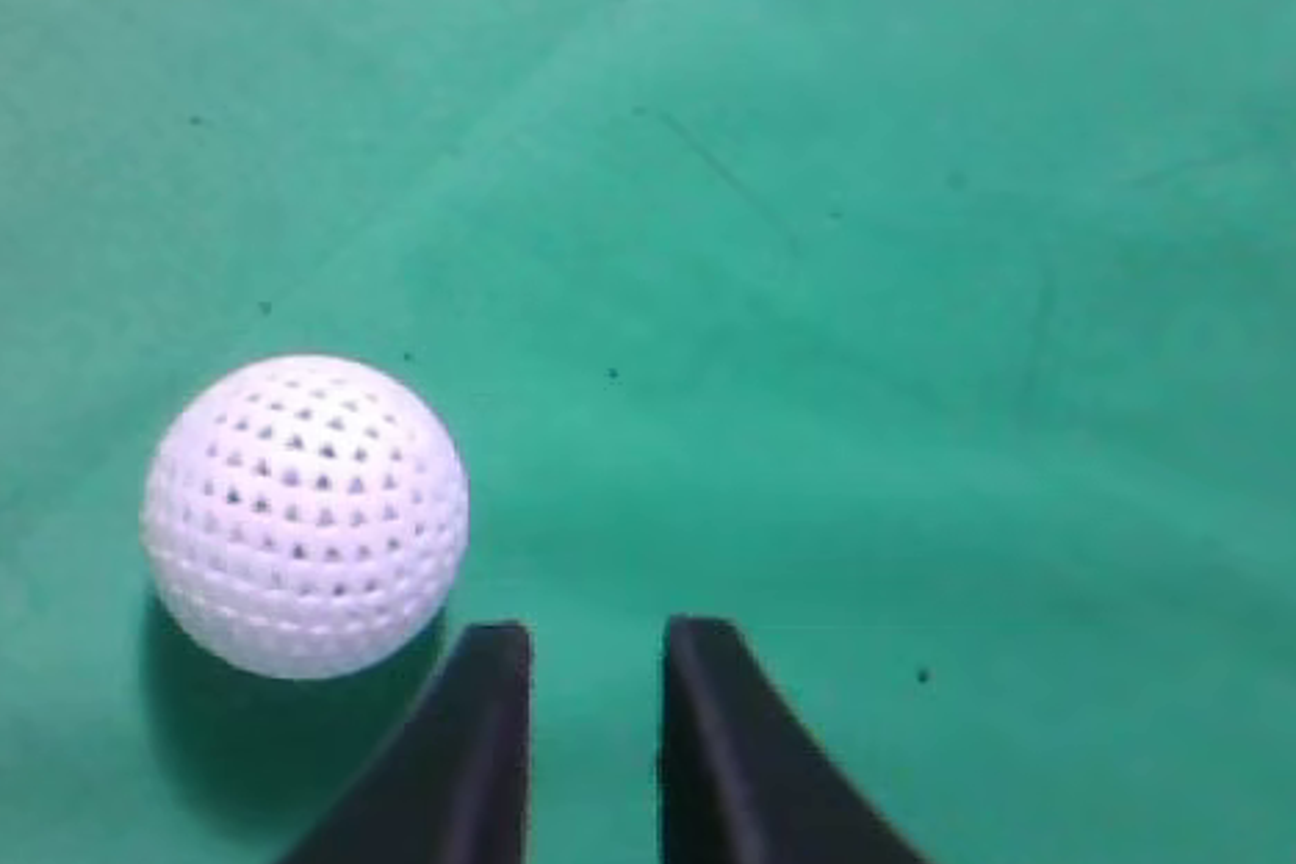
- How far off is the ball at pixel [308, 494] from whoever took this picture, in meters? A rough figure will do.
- Maybe 0.15 meters.
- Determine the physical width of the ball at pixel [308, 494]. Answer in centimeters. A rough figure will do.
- About 4 centimeters.
